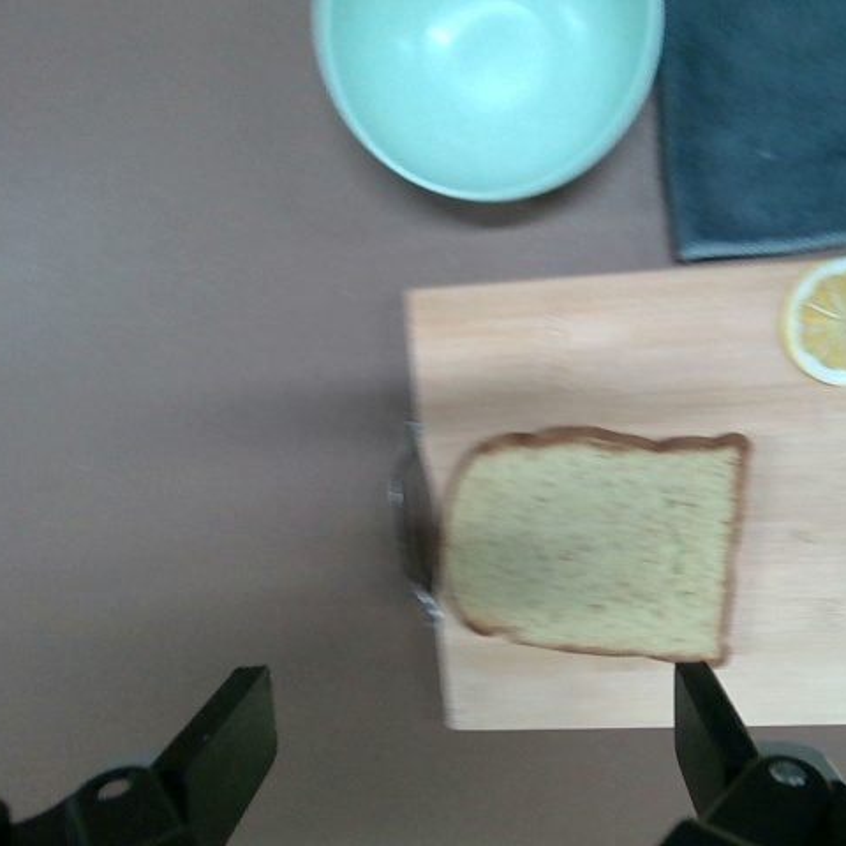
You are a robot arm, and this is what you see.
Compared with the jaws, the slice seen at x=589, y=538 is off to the right.
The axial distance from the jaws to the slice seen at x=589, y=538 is 16.4 cm.
